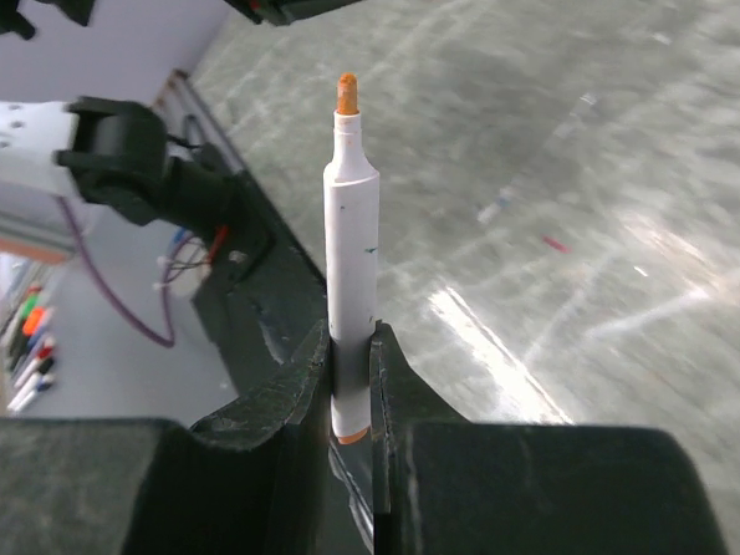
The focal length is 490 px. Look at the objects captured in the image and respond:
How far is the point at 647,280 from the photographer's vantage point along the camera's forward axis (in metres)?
0.246

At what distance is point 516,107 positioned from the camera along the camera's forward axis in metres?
0.321

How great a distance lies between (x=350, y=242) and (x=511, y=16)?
307mm

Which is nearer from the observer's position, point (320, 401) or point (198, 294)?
point (320, 401)

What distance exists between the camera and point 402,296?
0.339 m

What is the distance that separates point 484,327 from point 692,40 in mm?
195

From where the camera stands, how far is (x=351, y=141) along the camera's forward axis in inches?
4.11

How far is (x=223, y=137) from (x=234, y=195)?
0.334ft

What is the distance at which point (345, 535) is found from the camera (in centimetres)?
30.6

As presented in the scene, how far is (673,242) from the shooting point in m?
0.243

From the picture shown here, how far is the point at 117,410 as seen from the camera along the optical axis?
530mm

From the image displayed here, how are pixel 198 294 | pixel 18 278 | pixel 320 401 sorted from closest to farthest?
pixel 320 401 < pixel 198 294 < pixel 18 278

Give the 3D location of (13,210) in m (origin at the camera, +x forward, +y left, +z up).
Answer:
(0.666, 0.493, 0.092)

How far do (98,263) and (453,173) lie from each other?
543 millimetres

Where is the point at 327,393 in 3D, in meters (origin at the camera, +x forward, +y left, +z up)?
(0.090, 0.008, -0.021)

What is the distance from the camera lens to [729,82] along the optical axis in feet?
0.807

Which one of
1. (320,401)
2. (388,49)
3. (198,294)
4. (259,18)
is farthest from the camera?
(198,294)

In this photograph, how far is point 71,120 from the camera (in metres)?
0.373

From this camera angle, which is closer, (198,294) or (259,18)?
(259,18)

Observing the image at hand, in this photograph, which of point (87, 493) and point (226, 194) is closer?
point (87, 493)

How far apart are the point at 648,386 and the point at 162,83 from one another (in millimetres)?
698

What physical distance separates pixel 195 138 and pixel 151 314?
0.705ft

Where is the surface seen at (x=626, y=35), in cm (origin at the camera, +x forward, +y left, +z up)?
(28.6, -15.2, 14.4)
